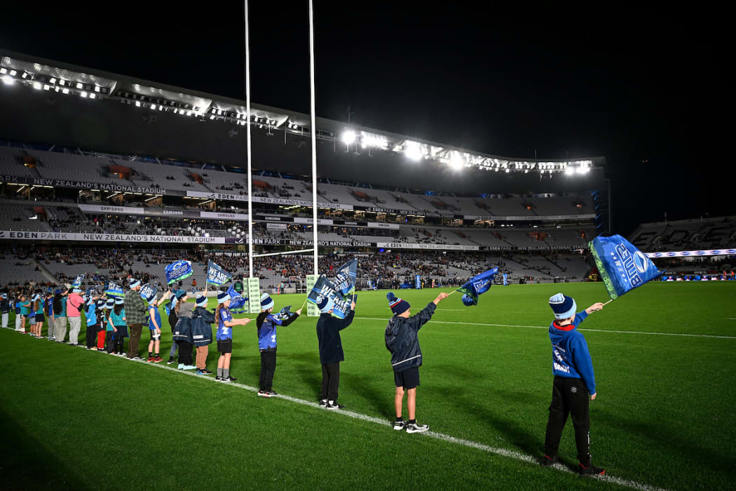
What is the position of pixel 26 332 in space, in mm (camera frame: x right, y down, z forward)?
(-14676, 3726, 19094)

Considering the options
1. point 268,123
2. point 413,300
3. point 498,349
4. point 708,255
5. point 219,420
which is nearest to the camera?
point 219,420

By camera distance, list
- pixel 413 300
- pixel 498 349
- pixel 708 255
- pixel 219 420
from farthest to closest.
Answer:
pixel 708 255, pixel 413 300, pixel 498 349, pixel 219 420

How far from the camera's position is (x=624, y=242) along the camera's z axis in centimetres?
488

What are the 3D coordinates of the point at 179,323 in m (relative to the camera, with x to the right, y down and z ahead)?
(-4.14, 1.70, 9.76)

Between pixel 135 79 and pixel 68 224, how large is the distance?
58.9ft

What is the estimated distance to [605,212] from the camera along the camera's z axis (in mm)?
76688

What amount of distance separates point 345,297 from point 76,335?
1186cm

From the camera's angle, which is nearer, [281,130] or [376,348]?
[376,348]

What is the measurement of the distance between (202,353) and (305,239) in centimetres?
4995

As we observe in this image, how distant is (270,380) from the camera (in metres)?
7.51

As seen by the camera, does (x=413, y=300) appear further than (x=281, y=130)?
No

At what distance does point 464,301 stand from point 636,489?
2560mm

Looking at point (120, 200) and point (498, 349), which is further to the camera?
point (120, 200)

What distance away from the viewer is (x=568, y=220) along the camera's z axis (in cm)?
7931

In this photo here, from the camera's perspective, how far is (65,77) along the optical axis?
33.8 m

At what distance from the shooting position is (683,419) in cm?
576

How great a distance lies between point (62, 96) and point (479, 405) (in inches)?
1809

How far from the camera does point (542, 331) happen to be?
14.0 m

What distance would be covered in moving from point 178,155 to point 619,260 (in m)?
57.8

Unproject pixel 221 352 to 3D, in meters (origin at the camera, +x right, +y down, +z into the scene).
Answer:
(-2.89, 2.11, 8.77)

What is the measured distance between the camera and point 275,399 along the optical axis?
7.25 meters

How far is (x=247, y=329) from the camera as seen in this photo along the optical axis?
18172 mm
